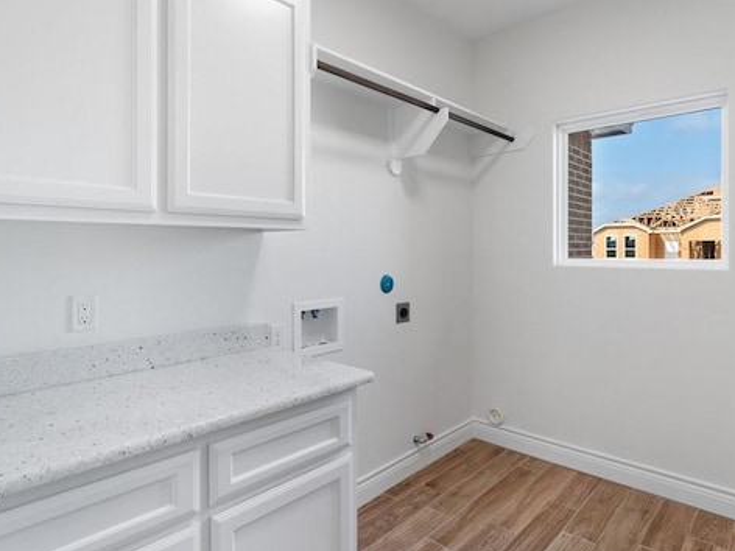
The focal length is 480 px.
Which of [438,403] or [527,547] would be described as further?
[438,403]

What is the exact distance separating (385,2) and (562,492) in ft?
8.92

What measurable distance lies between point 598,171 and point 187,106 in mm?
2245

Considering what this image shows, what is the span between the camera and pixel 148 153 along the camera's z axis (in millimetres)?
1341

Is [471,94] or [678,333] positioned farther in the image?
[471,94]

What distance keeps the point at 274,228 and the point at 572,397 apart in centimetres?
200

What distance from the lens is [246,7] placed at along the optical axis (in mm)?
1516

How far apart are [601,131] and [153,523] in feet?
8.93

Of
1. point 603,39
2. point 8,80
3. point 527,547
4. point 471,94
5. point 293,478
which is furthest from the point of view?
point 471,94

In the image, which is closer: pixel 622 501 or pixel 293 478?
pixel 293 478

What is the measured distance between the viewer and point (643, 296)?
7.82 feet

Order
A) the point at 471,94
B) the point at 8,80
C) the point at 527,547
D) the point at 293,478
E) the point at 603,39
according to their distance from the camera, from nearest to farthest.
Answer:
the point at 8,80, the point at 293,478, the point at 527,547, the point at 603,39, the point at 471,94

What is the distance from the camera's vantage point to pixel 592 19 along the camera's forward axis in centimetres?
247

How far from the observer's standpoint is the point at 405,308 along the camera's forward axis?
2.64 meters

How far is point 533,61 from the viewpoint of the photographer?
2.72 meters

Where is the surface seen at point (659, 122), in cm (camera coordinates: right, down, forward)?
(156, -82, 238)

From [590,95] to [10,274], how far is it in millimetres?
2668

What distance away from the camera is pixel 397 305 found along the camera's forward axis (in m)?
2.59

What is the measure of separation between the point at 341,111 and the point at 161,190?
1103 mm

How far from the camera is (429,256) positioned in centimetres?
278

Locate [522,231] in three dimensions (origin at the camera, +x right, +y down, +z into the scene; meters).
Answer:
(0.95, -0.27, 2.82)

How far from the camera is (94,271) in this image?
1.55m

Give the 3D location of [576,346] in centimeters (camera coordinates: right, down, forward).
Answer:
(120, 40, 264)
